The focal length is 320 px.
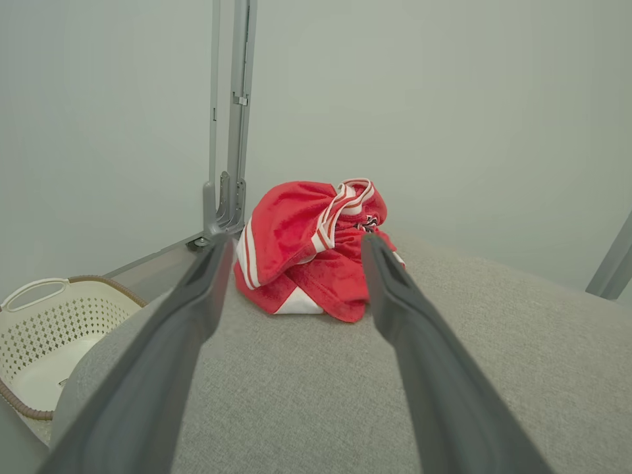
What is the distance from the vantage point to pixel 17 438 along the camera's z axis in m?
0.48

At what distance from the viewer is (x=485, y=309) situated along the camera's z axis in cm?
38.9

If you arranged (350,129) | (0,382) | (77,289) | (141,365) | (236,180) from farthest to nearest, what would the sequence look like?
(236,180) > (350,129) > (77,289) > (0,382) > (141,365)

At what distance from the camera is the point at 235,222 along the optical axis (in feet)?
3.65

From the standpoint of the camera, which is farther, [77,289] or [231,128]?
[231,128]

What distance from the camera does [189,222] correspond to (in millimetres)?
942

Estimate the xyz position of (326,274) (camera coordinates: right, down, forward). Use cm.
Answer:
(1.1, 3.8, 33.7)

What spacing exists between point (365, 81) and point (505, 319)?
0.64m

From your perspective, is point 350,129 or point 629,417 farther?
point 350,129

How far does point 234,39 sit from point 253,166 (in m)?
0.36

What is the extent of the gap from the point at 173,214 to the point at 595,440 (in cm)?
89.5

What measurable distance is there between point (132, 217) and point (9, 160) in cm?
28.8

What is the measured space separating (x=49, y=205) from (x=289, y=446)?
2.080 ft

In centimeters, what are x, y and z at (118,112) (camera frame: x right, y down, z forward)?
(-41.2, -26.1, 62.4)

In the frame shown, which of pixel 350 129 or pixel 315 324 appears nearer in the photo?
pixel 315 324

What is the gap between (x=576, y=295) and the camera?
0.47m

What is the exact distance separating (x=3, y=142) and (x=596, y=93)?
1.07 m

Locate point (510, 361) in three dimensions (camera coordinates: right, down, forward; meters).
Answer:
(0.185, 0.118, 0.323)

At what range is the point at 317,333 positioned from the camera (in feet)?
1.05

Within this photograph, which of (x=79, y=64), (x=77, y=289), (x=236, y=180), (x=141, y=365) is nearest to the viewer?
(x=141, y=365)

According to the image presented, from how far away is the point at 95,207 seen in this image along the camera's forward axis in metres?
0.65

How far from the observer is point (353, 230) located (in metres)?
0.36

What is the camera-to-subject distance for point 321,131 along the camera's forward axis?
89.0 centimetres
